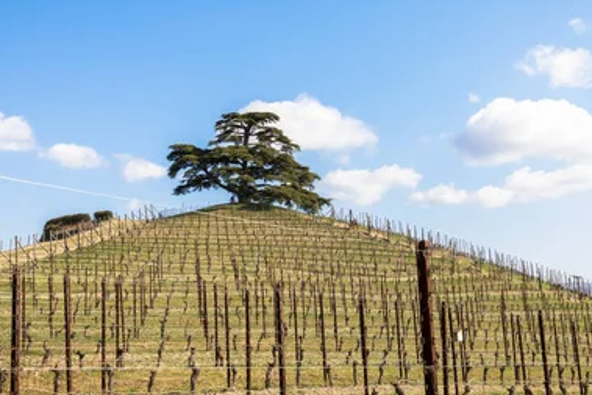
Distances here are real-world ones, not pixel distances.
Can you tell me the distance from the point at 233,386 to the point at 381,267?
26113 millimetres

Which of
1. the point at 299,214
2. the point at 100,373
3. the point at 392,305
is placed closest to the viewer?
the point at 100,373

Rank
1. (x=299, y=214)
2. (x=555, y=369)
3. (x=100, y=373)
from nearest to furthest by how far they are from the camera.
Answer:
(x=100, y=373) → (x=555, y=369) → (x=299, y=214)

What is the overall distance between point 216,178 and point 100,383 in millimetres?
46386

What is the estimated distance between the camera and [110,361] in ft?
73.2

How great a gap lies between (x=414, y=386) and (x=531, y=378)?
7.80 meters

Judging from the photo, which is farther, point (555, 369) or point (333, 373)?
point (555, 369)

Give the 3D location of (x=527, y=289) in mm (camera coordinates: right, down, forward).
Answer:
(15907, 6358, 46704)

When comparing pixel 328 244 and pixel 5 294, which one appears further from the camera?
pixel 328 244

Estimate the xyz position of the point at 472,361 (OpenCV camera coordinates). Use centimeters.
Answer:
(754, 701, 2914)

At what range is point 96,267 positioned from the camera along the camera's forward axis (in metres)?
36.8

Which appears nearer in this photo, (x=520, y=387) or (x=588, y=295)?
(x=520, y=387)

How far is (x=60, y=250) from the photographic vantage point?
4525cm

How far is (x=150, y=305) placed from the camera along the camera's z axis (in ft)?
111

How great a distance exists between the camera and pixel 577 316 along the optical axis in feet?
133

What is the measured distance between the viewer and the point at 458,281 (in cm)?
4456

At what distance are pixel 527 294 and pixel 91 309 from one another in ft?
91.5

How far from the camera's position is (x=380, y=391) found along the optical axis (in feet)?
71.5

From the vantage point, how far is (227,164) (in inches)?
2592

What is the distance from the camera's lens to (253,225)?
56.5 m

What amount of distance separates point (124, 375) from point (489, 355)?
674 inches

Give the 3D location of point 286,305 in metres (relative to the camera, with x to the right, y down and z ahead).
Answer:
(-0.49, 5.89, 37.79)

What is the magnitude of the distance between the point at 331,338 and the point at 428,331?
25.2 meters
